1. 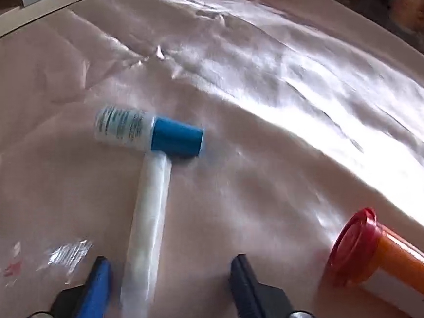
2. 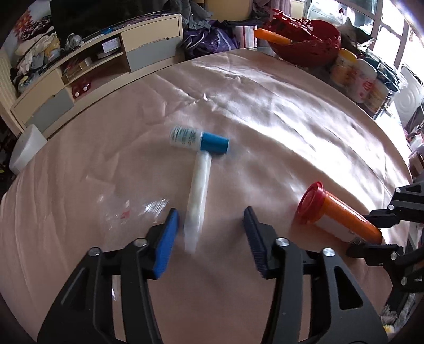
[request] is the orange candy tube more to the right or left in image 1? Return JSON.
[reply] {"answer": "right"}
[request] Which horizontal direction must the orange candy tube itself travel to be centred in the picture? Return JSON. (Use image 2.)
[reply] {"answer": "left"}
